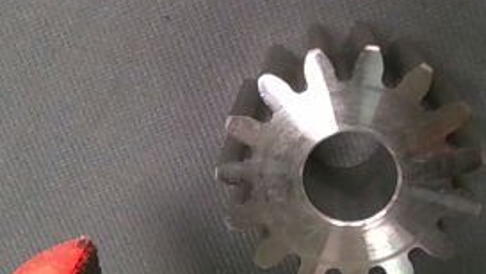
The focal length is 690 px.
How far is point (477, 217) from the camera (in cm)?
13.1
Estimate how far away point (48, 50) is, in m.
0.126
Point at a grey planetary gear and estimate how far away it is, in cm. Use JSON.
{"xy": [344, 178], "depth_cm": 12.3}
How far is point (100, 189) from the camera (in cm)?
13.2
